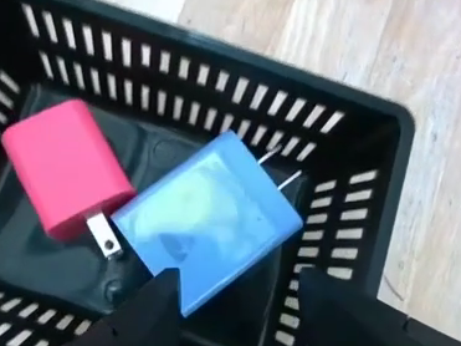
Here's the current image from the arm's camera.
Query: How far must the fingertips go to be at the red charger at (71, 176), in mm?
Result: 69 mm
